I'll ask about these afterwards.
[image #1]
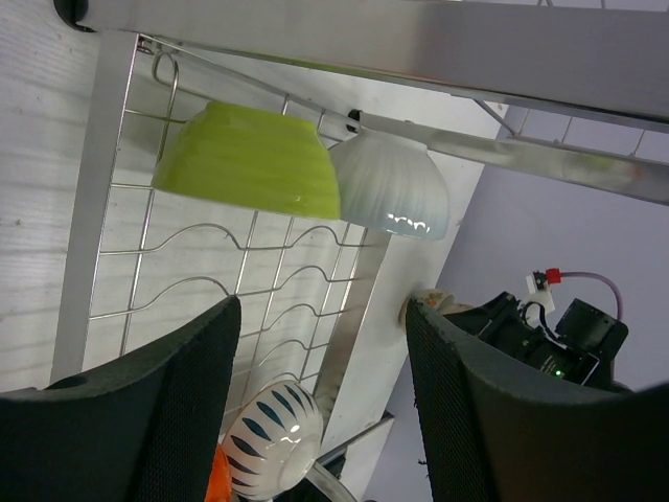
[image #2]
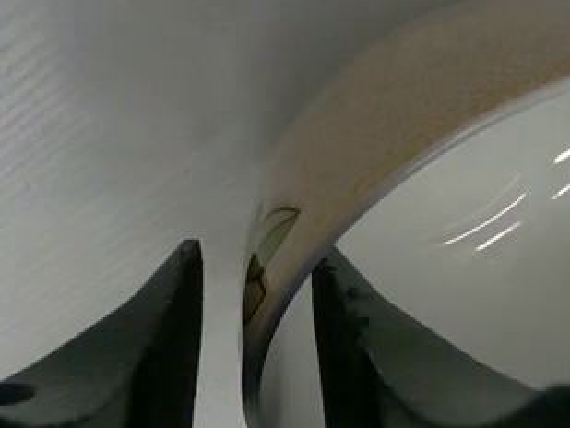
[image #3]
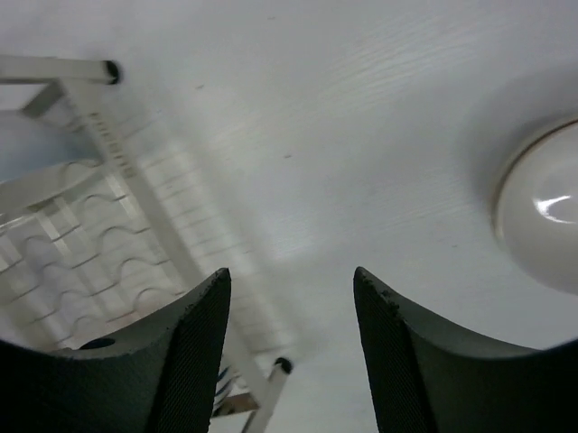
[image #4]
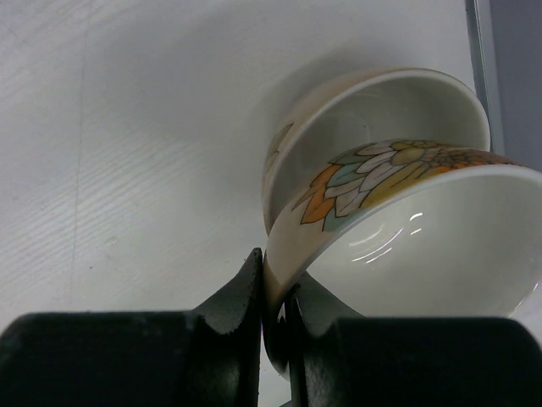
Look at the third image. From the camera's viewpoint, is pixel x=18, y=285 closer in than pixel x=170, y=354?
No.
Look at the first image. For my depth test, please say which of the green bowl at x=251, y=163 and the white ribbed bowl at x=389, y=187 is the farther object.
Of the green bowl at x=251, y=163 and the white ribbed bowl at x=389, y=187, the more distant from the viewpoint is the white ribbed bowl.
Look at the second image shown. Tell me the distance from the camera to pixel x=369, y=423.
The estimated depth of pixel x=369, y=423 from the camera is 85 mm.
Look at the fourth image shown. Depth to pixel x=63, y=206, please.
The picture puts pixel x=63, y=206 at a depth of 187 mm.
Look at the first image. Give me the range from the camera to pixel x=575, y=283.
Along the camera's viewing axis, pixel x=575, y=283 is 742 mm out.
